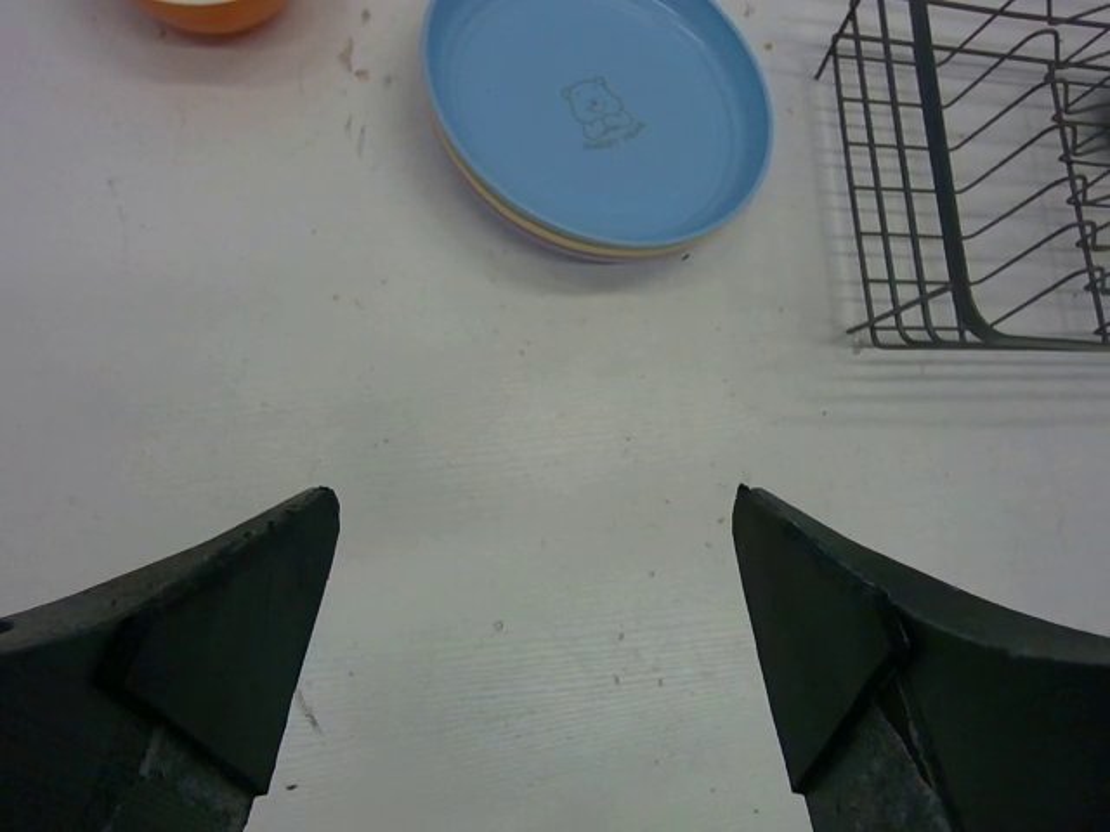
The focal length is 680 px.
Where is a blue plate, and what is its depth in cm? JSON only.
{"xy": [611, 117], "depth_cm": 38.3}
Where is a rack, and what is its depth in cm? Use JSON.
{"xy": [973, 104], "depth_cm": 46.8}
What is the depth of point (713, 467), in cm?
38.1
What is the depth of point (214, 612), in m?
0.097
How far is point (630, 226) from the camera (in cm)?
37.1
